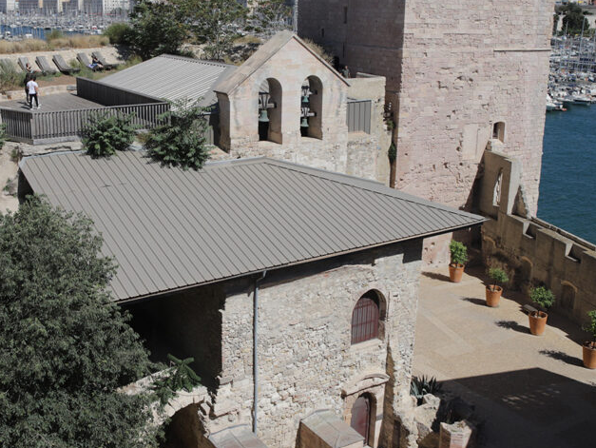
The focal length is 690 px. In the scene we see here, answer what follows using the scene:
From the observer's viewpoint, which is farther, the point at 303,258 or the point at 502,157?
the point at 502,157

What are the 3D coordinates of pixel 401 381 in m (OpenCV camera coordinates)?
(2.51, 3.86, 17.69)

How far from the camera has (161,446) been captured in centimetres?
1702

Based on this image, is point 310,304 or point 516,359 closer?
point 310,304

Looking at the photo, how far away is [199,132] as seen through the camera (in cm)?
1682

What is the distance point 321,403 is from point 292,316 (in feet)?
8.90

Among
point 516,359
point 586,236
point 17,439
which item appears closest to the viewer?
point 17,439

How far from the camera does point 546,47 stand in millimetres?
29795

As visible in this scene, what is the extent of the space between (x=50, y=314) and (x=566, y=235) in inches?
871

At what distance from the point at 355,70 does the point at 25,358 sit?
21321 millimetres

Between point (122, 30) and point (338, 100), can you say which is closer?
point (338, 100)

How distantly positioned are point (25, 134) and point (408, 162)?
1648cm

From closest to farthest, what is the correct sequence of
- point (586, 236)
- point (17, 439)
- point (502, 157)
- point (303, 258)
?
point (17, 439), point (303, 258), point (502, 157), point (586, 236)

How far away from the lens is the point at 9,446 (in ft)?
35.8

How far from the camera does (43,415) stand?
11144 mm

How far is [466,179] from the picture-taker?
98.8 ft

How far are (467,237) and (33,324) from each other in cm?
2320

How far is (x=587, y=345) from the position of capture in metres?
23.1

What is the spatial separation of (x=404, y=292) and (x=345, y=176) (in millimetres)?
3285

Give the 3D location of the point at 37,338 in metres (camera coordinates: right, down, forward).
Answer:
(-4.18, 1.83, 10.94)

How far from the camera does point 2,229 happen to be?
1182 cm

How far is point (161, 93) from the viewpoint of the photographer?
20.2 meters

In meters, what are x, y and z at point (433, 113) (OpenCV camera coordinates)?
(5.46, -4.47, 28.31)
